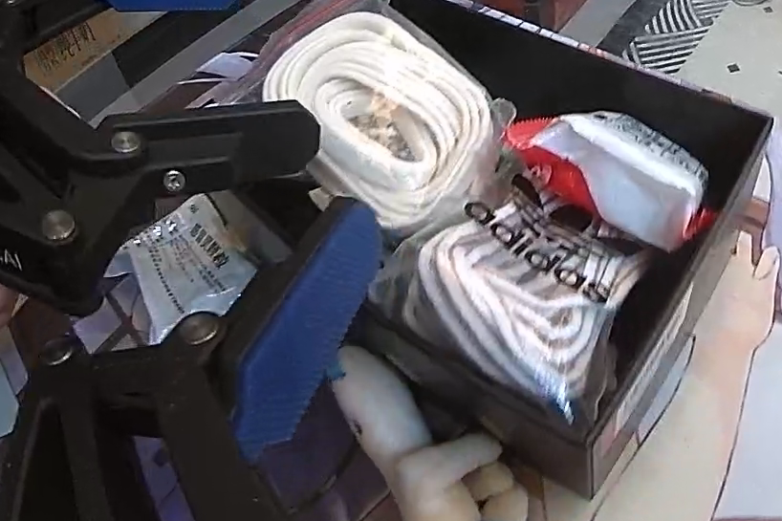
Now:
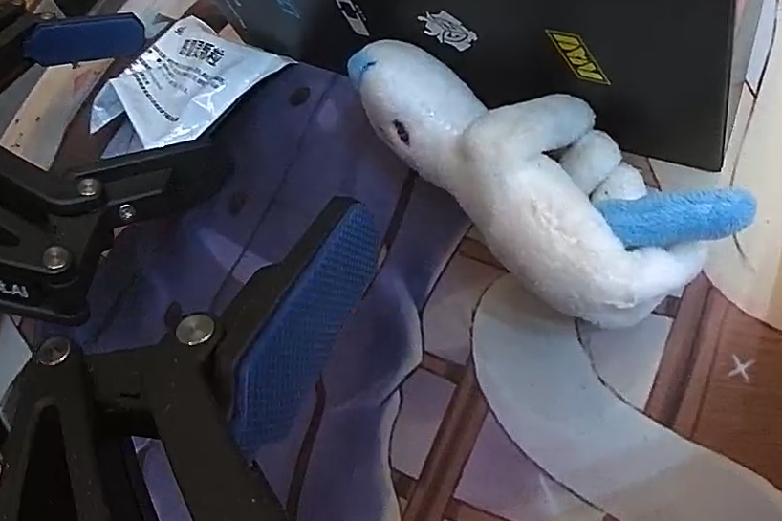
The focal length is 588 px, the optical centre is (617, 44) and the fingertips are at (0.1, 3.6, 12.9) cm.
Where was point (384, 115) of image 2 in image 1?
[347, 410]
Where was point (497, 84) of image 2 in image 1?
[438, 401]
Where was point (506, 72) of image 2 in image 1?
[444, 400]
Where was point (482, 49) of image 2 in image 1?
[428, 384]
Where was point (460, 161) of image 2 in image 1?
[392, 472]
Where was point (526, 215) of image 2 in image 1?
out of view
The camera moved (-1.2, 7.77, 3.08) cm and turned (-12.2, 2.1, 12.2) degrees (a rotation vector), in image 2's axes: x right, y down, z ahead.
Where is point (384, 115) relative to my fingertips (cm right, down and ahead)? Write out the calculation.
Match in image 1: (347, 410)
Lens distortion: too large to triangulate
Estimated depth ≈ 12.4 cm
Right of the camera ≈ -5.2 cm
Down from the camera ≈ 1.6 cm
From the fingertips = (right, down, depth) - fingertips = (-5.2, 1.6, 12.4) - (0.1, 3.6, 12.9) = (-5.3, -2.0, -0.5) cm
Between the fingers? no
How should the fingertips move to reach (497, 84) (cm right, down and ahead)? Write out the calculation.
Match in image 1: (438, 401)
Lens distortion: too large to triangulate
Estimated depth ≈ 14.1 cm
Right of the camera = (x - centre x) × depth / focal length = (497 - 617) × 14.1 / 588 = -2.9 cm
Down from the camera = (y - centre y) × depth / focal length = (84 - 44) × 14.1 / 588 = 1.0 cm
From the fingertips = (right, down, depth) - fingertips = (-2.9, 1.0, 14.1) - (0.1, 3.6, 12.9) = (-3.0, -2.6, 1.2) cm
Between the fingers? no
